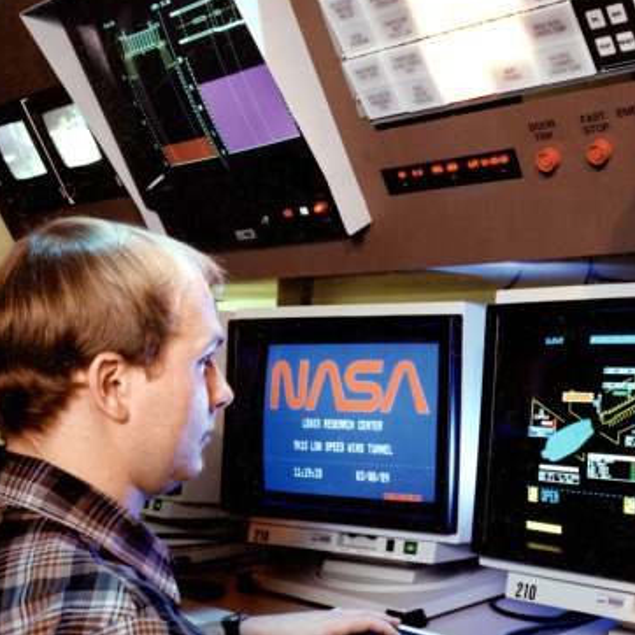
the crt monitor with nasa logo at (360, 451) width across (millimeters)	392
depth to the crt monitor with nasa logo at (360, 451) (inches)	61.8
